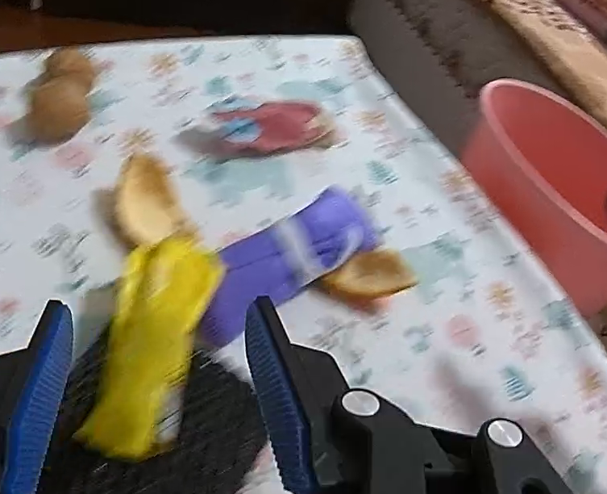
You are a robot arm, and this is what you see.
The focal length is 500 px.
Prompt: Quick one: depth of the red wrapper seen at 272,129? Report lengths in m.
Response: Close to 0.306 meters.

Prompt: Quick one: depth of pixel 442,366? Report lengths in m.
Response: Close to 0.250 meters.

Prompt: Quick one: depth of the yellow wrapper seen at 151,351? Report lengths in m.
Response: Close to 0.164 meters.

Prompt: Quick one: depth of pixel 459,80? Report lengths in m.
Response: Close to 0.956 meters.

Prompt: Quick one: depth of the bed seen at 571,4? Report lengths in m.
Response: Close to 0.912 meters.

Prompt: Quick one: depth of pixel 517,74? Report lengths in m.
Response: Close to 0.788 meters.

